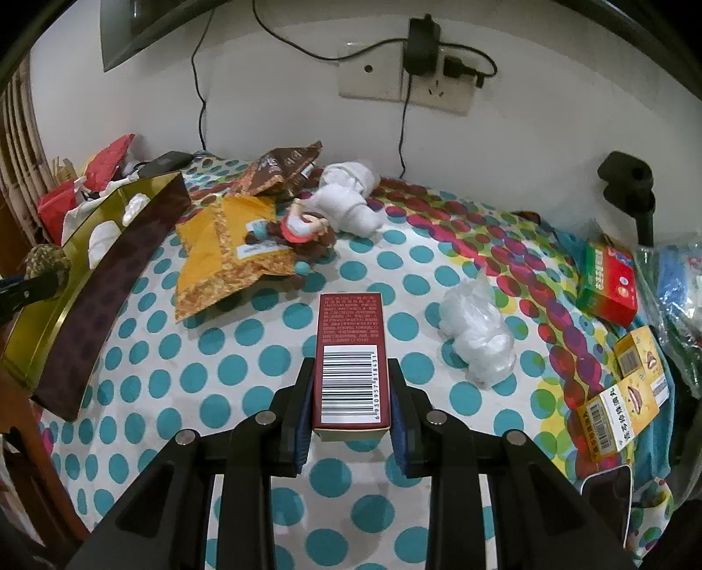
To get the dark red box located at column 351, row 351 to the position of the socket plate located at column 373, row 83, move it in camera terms 1 inch to the right, 12 inches up and 6 inches forward.
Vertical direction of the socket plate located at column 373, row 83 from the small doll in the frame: up
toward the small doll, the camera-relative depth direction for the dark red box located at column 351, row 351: farther
